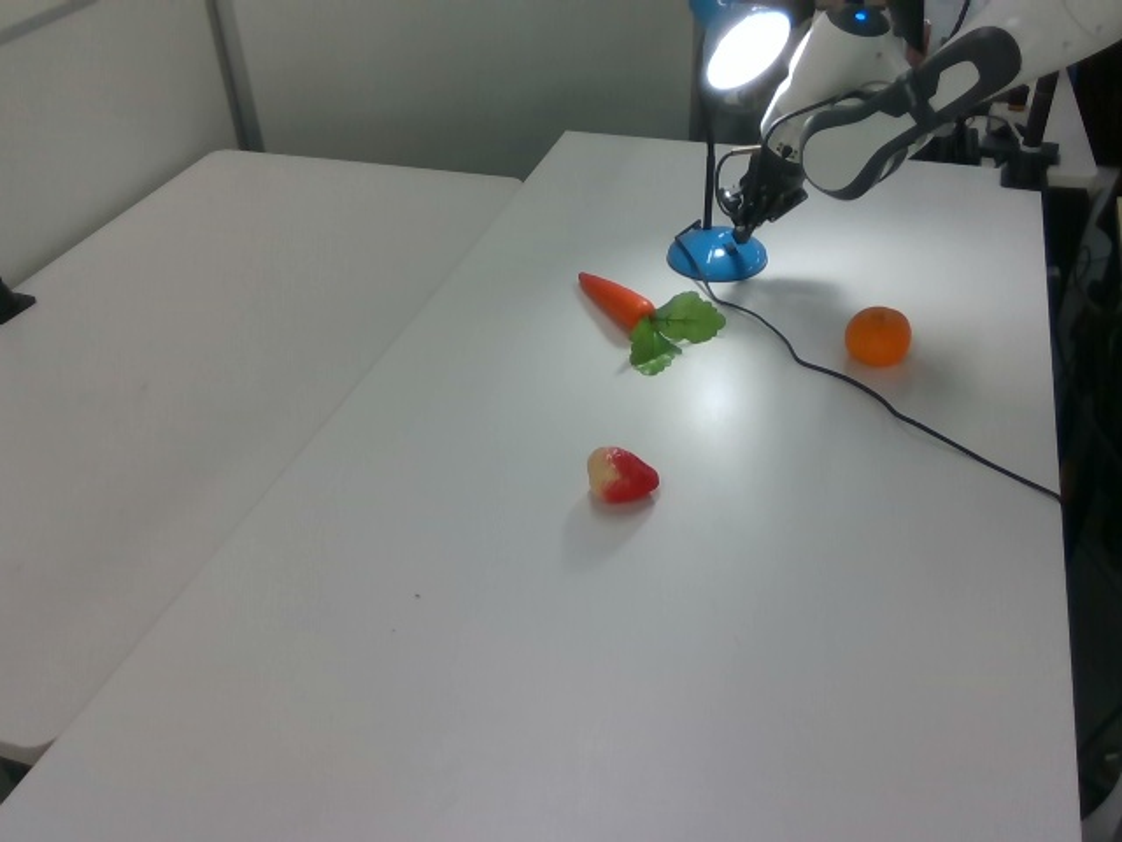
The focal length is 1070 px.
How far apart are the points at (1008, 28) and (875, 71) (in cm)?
19.1
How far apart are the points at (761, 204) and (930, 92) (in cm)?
35.1
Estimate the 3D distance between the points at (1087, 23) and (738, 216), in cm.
49.7
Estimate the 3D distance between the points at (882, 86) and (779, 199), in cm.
23.5
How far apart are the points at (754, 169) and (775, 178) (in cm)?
3.1
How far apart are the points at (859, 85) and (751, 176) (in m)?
0.190
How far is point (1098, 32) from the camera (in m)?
0.951
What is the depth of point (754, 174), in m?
1.315
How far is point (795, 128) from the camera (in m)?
1.227
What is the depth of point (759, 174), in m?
1.307
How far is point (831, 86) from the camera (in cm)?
117.0
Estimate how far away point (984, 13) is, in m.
0.986
